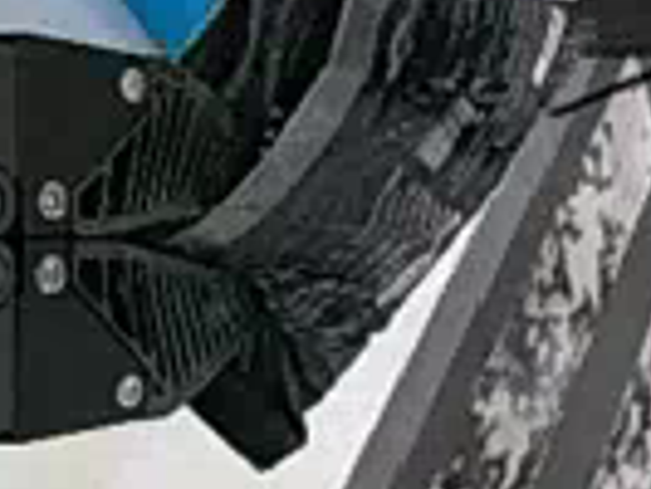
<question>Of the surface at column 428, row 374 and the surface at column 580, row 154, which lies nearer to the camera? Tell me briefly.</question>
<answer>The surface at column 428, row 374.</answer>
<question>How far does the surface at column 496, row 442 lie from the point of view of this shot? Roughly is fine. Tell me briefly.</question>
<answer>About 8 feet.</answer>
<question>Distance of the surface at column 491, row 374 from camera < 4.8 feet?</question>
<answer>No.</answer>
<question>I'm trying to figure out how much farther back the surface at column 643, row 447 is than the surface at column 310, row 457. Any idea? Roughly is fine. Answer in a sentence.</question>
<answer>Depth difference is 8 feet.</answer>
